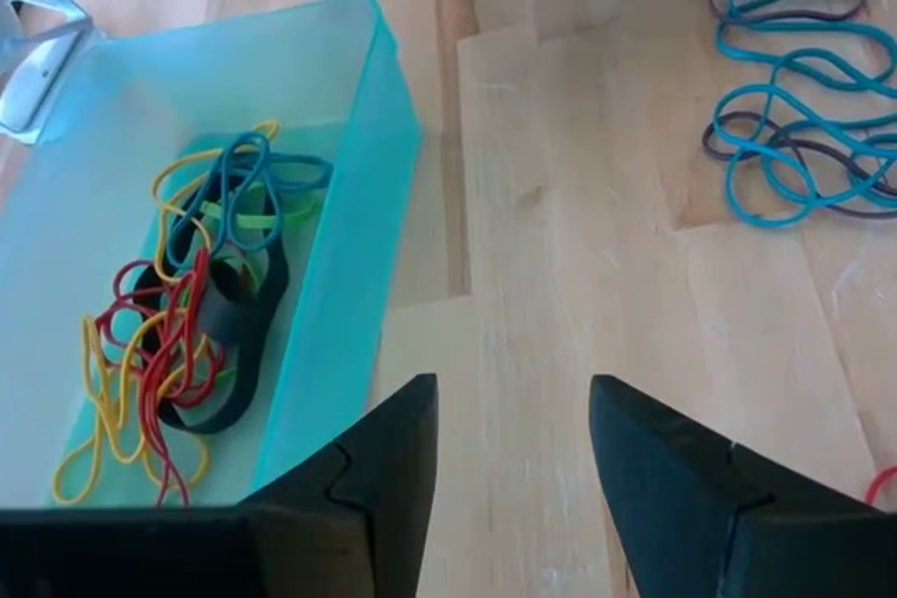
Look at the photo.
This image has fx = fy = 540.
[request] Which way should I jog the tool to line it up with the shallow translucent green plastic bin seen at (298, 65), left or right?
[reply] Left
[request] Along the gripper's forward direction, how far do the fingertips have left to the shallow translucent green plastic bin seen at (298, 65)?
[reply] Approximately 0.196 m
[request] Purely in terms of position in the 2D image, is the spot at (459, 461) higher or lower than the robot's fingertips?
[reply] Lower
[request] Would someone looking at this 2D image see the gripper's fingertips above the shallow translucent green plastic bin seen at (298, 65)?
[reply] No
